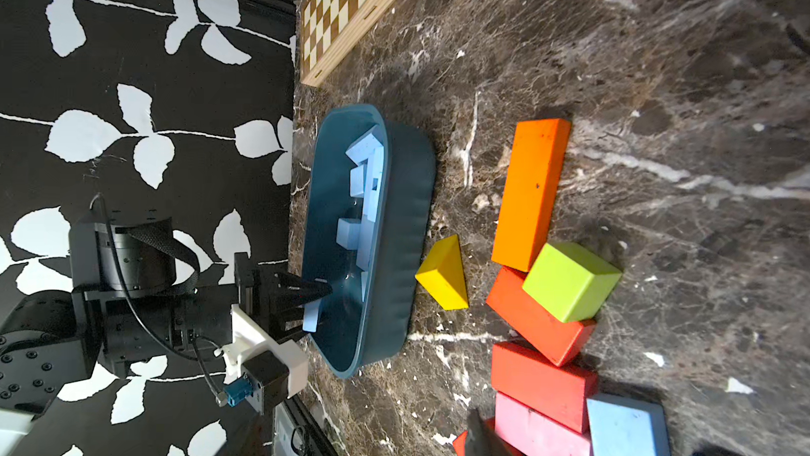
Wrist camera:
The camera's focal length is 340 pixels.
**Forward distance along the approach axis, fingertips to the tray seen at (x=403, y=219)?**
8.0 in

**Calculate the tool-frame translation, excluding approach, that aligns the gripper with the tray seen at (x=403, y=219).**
right by 1.4 in, down by 1.2 in

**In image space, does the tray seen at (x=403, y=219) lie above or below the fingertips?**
above

